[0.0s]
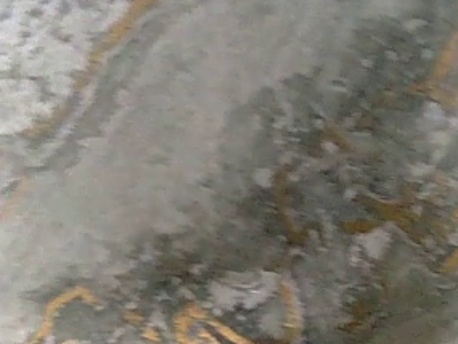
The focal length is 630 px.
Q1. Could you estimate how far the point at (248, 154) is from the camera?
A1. 10 centimeters.

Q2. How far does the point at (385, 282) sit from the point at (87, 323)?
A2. 5 centimeters.

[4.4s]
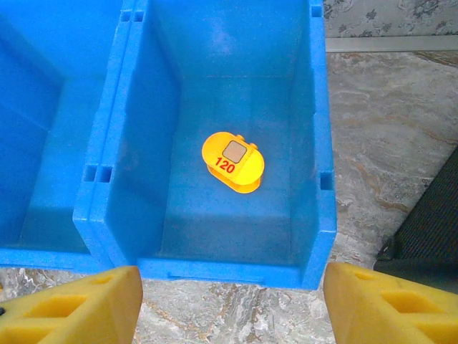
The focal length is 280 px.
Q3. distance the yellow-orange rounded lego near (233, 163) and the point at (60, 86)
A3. 25 centimeters.

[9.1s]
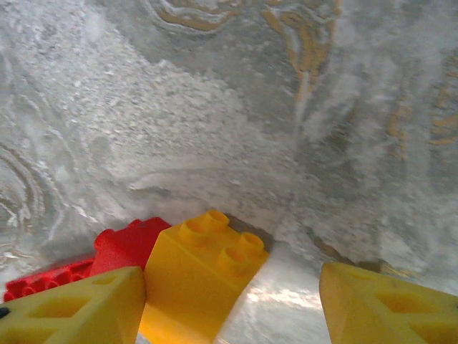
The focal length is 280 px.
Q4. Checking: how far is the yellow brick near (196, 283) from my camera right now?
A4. 9 centimeters.

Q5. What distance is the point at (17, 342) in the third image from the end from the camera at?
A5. 11 centimeters.

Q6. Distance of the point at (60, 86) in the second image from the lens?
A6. 34 centimeters.

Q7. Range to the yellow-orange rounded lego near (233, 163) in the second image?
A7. 26 centimeters.

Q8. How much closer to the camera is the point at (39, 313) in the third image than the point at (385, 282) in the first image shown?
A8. 4 centimeters.

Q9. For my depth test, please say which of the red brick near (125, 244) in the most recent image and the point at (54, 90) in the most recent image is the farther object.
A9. The point at (54, 90) in the most recent image.

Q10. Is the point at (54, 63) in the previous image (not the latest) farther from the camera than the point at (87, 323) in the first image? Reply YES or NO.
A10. YES.

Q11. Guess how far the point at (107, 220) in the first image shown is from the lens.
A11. 11 centimeters.

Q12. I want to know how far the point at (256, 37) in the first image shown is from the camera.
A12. 10 centimeters.

